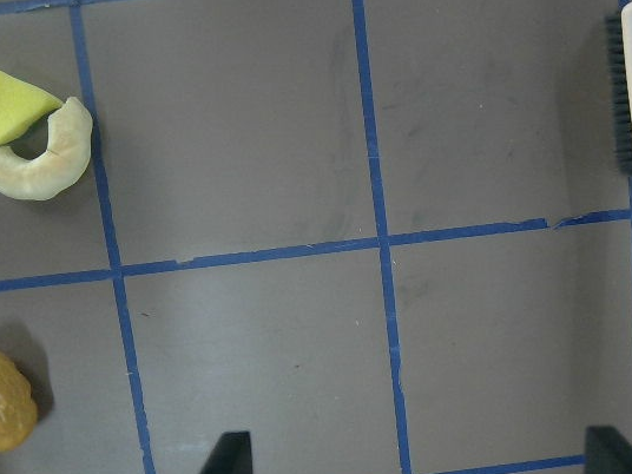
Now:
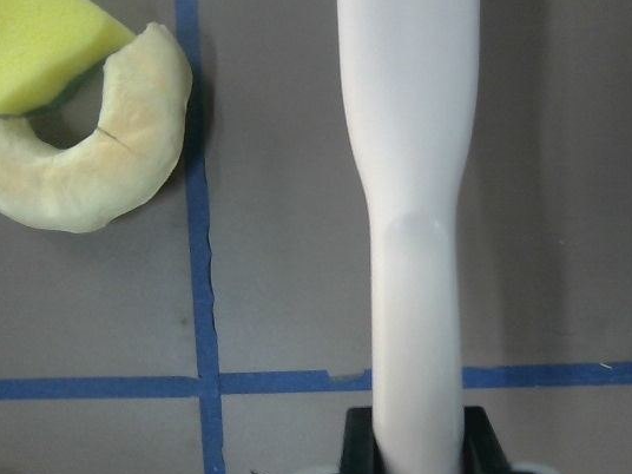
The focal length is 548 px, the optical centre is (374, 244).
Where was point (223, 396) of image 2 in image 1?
[124, 277]
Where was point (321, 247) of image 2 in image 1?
[166, 199]
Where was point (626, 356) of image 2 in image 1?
[317, 241]
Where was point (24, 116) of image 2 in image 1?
[7, 144]
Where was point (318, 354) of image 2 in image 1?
[170, 252]
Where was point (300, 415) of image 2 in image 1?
[164, 283]
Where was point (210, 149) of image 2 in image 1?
[105, 155]
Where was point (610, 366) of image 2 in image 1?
[311, 246]
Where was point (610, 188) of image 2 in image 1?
[301, 162]
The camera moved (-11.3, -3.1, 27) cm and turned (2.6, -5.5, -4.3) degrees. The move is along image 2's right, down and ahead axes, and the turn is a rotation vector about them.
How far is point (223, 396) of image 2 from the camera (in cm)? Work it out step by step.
Same point in image 1: (124, 277)
Lens distortion: small
Without the rotation = (124, 277) rotated by (-2.6, 5.5, 4.3) degrees = (182, 284)
Disparity in y = 284 - 396 = -112 px
Pixels from centre = 284 - 244 = 40 px
Depth = (focal length * move down - pixels from centre * move ahead) / disparity = (548 * (-3.1) - 40 * 27) / (-112) = (-1698.8 - 1080) / (-112) = -2778.8 / (-112) = 24.8 cm
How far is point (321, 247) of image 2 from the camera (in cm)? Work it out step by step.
Same point in image 1: (166, 199)
Lens distortion: small
Without the rotation = (166, 199) rotated by (-2.6, 5.5, 4.3) degrees = (228, 212)
Disparity in x = 228 - 321 = -93 px
Pixels from centre = 228 - 374 = -146 px
Depth = (focal length * move right - pixels from centre * move ahead) / disparity = (548 * (-11.3) - (-146) * 27) / (-93) = (-6192.4 - (-3942)) / (-93) = -2250.4 / (-93) = 24.2 cm
